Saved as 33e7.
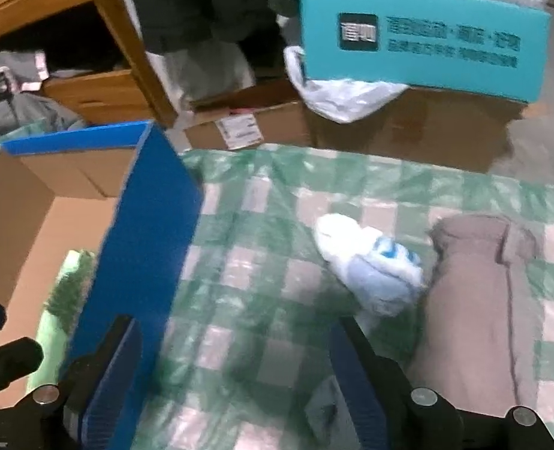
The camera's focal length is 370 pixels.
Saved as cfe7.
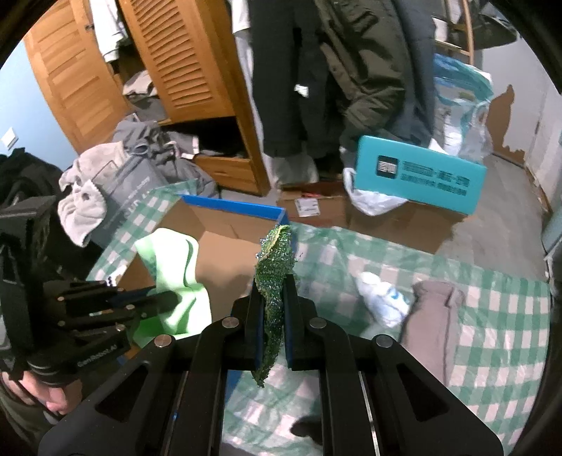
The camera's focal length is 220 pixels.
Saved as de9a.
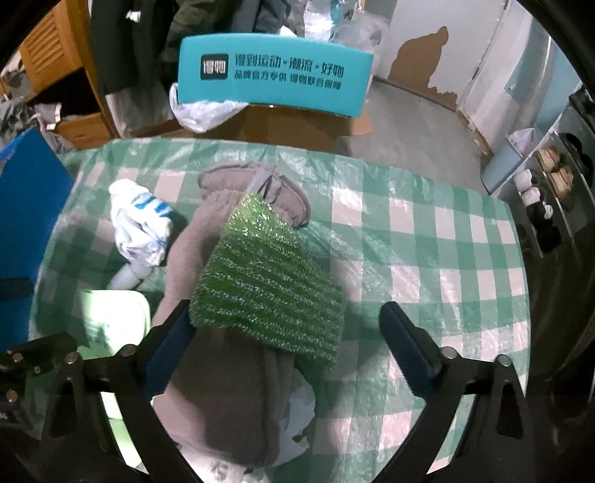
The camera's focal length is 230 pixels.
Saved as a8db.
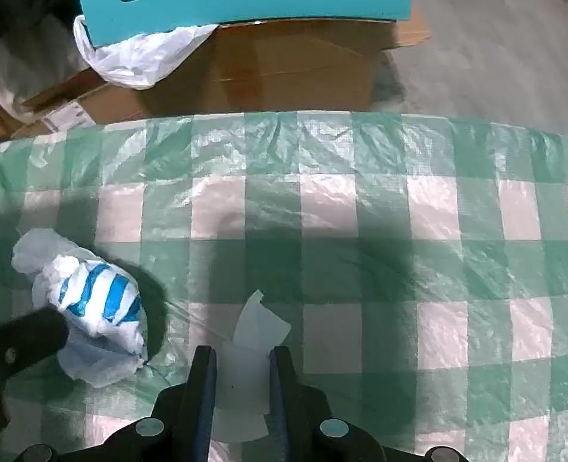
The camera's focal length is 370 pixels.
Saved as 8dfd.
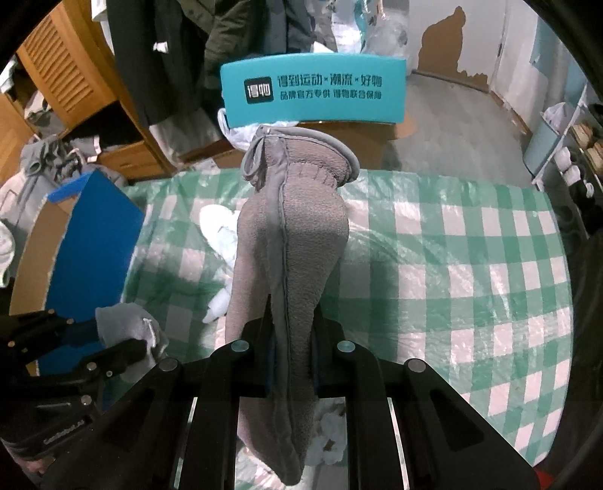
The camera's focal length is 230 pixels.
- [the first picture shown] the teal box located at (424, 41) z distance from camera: 0.406 metres
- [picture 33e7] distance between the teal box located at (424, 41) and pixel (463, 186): 0.225 metres
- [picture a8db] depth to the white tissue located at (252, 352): 0.123 metres
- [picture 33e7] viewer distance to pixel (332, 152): 0.338 metres
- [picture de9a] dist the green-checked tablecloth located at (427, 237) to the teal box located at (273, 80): 0.342 metres
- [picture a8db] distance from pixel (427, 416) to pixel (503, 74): 0.874 metres
